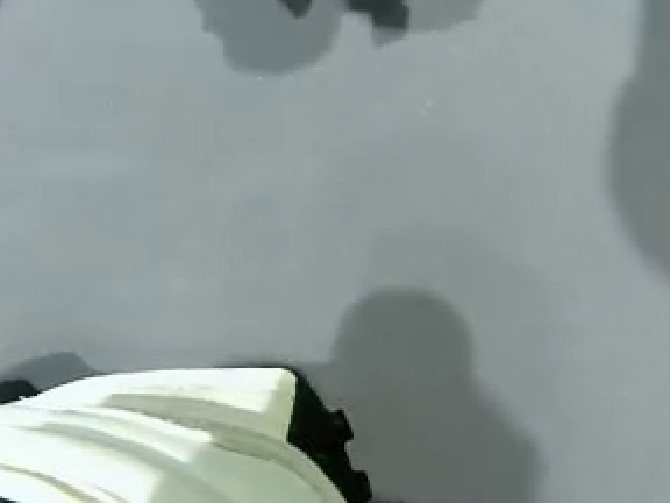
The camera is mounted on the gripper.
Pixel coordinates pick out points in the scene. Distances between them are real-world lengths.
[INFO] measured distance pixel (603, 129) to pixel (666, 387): 168 mm
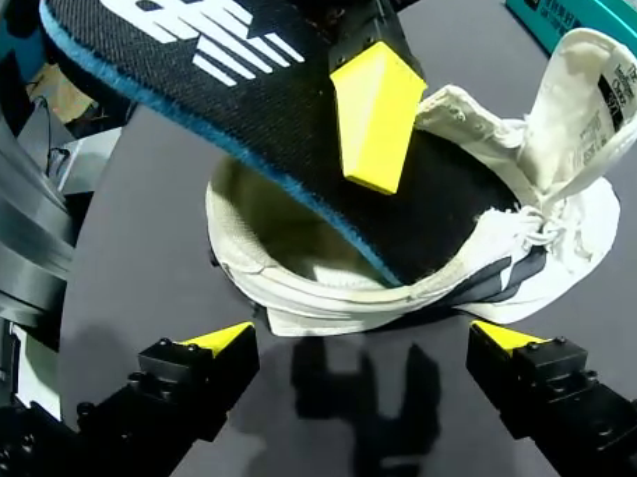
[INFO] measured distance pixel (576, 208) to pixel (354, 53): 164 mm
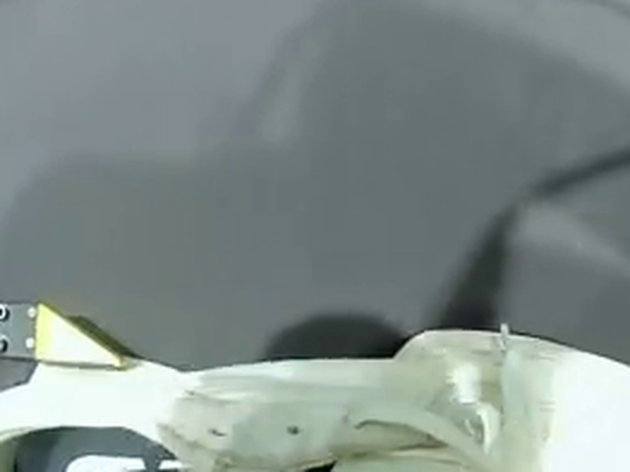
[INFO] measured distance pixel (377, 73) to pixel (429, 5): 50 mm
